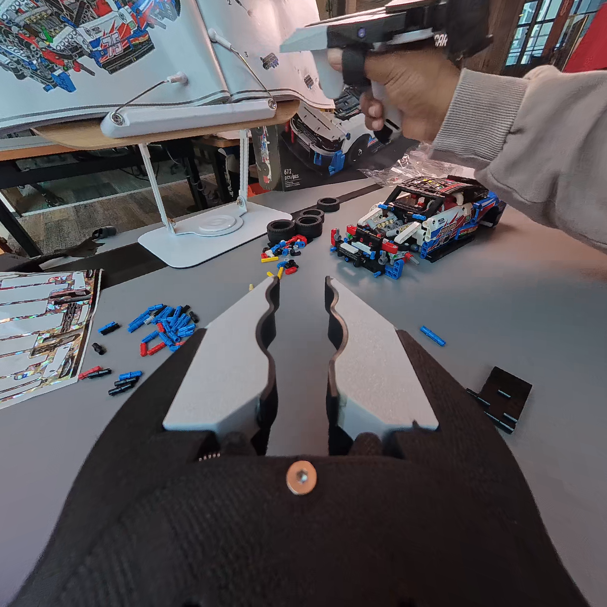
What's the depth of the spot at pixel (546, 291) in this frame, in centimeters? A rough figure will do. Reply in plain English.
The spot at pixel (546, 291) lies at roughly 27 centimeters from the camera.
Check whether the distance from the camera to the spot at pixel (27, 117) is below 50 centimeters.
yes
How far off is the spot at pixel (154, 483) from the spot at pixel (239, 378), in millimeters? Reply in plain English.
As the crow flies, the spot at pixel (239, 378) to the spot at pixel (154, 483) is 30 millimeters.
